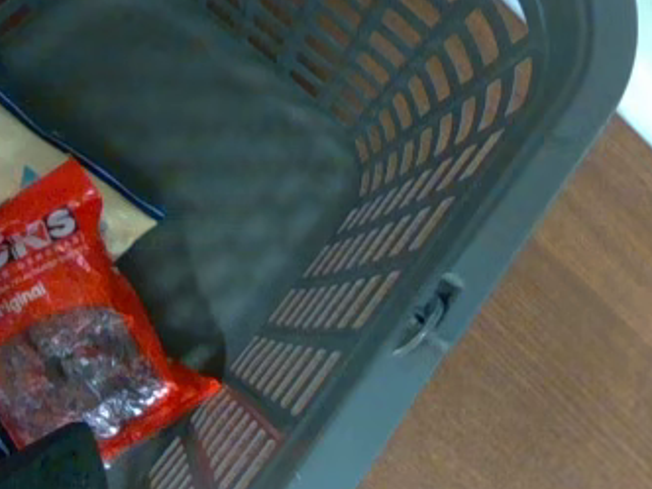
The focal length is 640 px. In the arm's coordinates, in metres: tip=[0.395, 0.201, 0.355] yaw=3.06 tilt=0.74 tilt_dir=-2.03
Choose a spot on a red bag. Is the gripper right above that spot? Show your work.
Red bag: at (22, 295)
Where the gripper would land: (301, 409)
Gap right in the picture: about -0.122 m
Gap up in the picture: about 0.048 m
Picture right, in the arm's axes = (cos(yaw), sin(yaw)) = (cos(3.06), sin(3.06)) = (-0.997, 0.082)
Picture up, in the arm's axes = (-sin(yaw), cos(yaw)) = (-0.082, -0.997)
Move = gap right * picture right + gap up * picture up = -0.122 * (-0.997, 0.082) + 0.048 * (-0.082, -0.997) = (0.118, -0.058) m
New position = tip + move = (0.395, 0.201) + (0.118, -0.058) = (0.513, 0.143) m
Distance to move = sqrt(0.118^2 + (-0.058)^2) = 0.131 m
Lined up (within 0.02 m)? 0.131 >= 0.02, so no
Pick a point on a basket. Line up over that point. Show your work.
Basket: at (325, 48)
Where the gripper would land: (301, 409)
Gap right in the picture: about 0.026 m
Gap up in the picture: about 0.202 m
Picture right, in the arm's axes = (cos(yaw), sin(yaw)) = (cos(3.06), sin(3.06)) = (-0.997, 0.082)
Picture up, in the arm's axes = (-sin(yaw), cos(yaw)) = (-0.082, -0.997)
Move = gap right * picture right + gap up * picture up = 0.026 * (-0.997, 0.082) + 0.202 * (-0.082, -0.997) = (-0.042, -0.199) m
New position = tip + move = (0.395, 0.201) + (-0.042, -0.199) = (0.353, 0.002) m
Distance to move = sqrt((-0.042)^2 + (-0.199)^2) = 0.203 m
Lined up before moving (within 0.02 m)? 0.203 >= 0.02, so no
